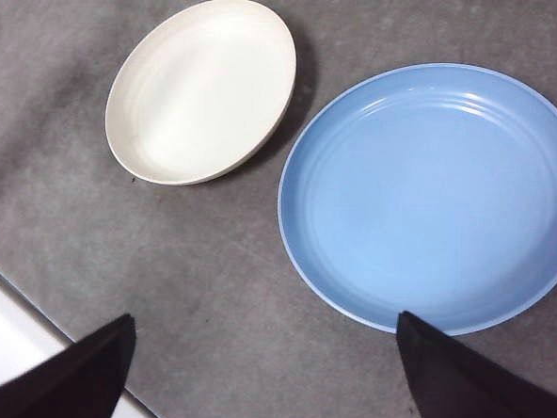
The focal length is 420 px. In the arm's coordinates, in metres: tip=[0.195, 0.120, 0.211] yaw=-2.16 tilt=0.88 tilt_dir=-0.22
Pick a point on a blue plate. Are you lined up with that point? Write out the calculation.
Blue plate: pixel (419, 204)
Where the gripper would land if lowered vertically: (378, 381)
Error right in the picture ≈ 0.043 m
Error up in the picture ≈ 0.119 m
Picture right, in the arm's axes = (cos(yaw), sin(yaw)) = (cos(-2.16), sin(-2.16)) = (-0.556, -0.831)
Picture up, in the arm's axes = (-sin(yaw), cos(yaw)) = (0.831, -0.556)
Move = error right × picture right + error up × picture up = 0.043 × (-0.556, -0.831) + 0.119 × (0.831, -0.556) = (0.075, -0.102) m
New position = tip + move = (0.195, 0.120) + (0.075, -0.102) = (0.270, 0.018) m
Distance to move = √(0.075² + (-0.102)²) = 0.127 m
Lined up (within 0.02 m)? 0.127 ≥ 0.02, so no
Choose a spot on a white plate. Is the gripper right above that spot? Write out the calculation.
White plate: pixel (200, 91)
Where the gripper would land if lowered vertically: (378, 381)
Error right in the picture ≈ -0.143 m
Error up in the picture ≈ 0.274 m
Picture right, in the arm's axes = (cos(yaw), sin(yaw)) = (cos(-2.16), sin(-2.16)) = (-0.556, -0.831)
Picture up, in the arm's axes = (-sin(yaw), cos(yaw)) = (0.831, -0.556)
Move = error right × picture right + error up × picture up = -0.143 × (-0.556, -0.831) + 0.274 × (0.831, -0.556) = (0.307, -0.034) m
New position = tip + move = (0.195, 0.120) + (0.307, -0.034) = (0.502, 0.086) m
Distance to move = √(0.307² + (-0.034)²) = 0.309 m
Lined up (within 0.02 m)? 0.309 ≥ 0.02, so no
